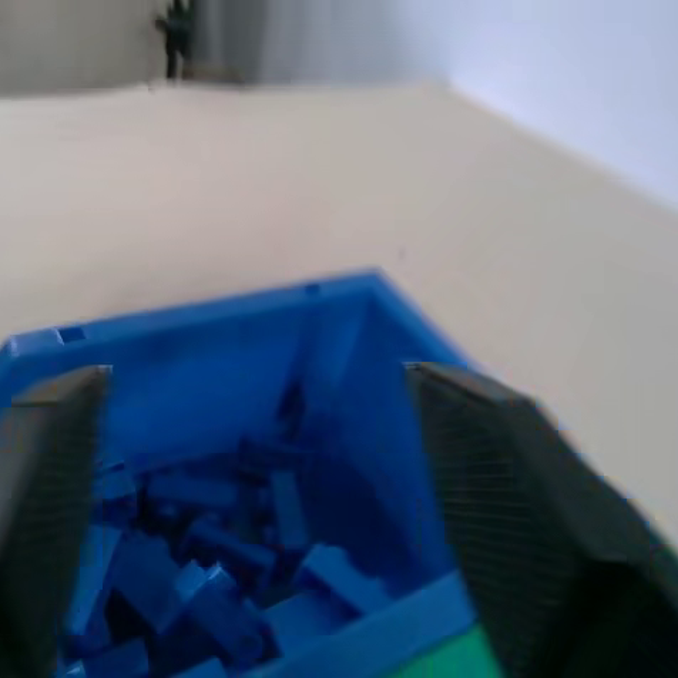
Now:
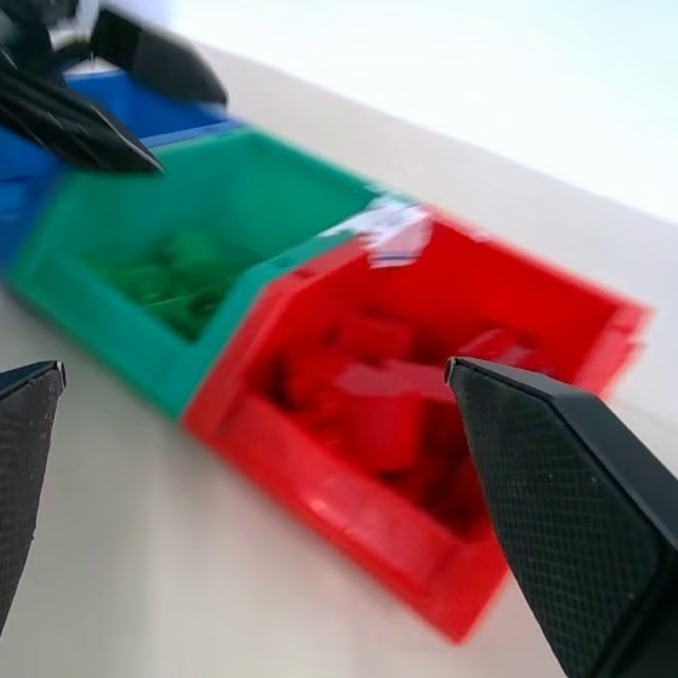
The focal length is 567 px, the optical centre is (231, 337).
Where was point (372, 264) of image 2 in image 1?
out of view
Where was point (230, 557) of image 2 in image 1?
out of view
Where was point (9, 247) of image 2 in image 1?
out of view
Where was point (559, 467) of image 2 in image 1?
on the gripper
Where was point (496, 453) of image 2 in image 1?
on the gripper
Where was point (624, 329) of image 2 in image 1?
out of view
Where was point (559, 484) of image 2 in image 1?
on the gripper
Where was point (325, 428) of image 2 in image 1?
out of view
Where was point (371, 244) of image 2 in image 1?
out of view
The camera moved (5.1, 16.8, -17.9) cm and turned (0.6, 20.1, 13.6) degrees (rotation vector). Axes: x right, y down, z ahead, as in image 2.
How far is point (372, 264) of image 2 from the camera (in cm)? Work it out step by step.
In image 1: out of view, so can't triangulate
Depth ≈ 26.8 cm
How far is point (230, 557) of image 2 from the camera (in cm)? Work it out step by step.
In image 1: out of view, so can't triangulate
Depth ≈ 20.4 cm
